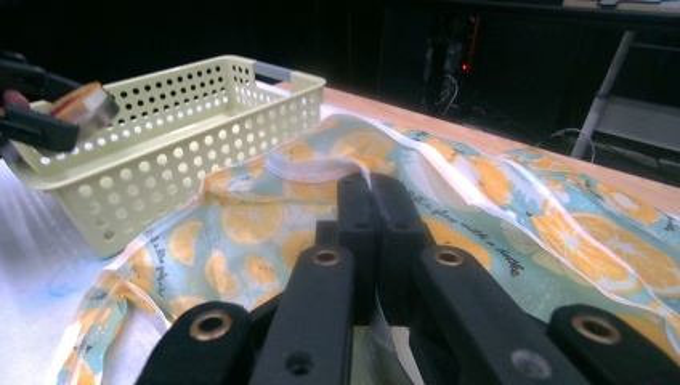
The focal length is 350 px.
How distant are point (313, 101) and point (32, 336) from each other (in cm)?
31.7

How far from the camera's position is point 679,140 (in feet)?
4.122

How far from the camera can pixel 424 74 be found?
1640 millimetres

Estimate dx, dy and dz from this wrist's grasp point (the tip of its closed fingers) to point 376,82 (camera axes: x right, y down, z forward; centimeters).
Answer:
(15.5, -49.5, 143.9)

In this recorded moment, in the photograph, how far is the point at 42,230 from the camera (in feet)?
1.073

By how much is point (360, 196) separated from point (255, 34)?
52.21 inches

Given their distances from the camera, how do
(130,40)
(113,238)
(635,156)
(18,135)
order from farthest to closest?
(635,156)
(130,40)
(113,238)
(18,135)

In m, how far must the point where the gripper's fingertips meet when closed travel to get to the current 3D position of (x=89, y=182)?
0.240

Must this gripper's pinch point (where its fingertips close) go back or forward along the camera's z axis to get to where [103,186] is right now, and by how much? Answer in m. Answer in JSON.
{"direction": "forward", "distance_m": 0.152}

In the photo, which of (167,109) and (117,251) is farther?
(167,109)

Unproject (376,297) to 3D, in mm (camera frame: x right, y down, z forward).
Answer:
(9, 26, 85)

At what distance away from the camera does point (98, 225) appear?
0.901 feet

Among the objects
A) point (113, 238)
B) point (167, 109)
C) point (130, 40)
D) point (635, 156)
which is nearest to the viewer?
point (113, 238)

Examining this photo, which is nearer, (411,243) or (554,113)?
(411,243)

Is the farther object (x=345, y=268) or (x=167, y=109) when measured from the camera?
(x=167, y=109)

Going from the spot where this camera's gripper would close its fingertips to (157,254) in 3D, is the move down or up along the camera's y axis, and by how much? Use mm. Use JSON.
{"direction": "down", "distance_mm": 37}

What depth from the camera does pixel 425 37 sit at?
1.522m

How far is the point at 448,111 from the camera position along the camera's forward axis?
1878 millimetres

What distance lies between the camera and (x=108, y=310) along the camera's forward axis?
241 millimetres

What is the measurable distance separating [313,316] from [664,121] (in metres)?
1.706

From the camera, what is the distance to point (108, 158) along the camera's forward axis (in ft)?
1.402

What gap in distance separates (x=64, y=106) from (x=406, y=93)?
1.537 metres

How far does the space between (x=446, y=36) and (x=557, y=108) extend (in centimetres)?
62.8

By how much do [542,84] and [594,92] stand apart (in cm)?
21.3

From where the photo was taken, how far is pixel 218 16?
43.77 inches

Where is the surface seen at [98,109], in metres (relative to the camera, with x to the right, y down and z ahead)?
(-0.181, -0.062, 0.260)

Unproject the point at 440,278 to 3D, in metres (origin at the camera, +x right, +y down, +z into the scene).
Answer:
(0.019, 0.016, 0.065)
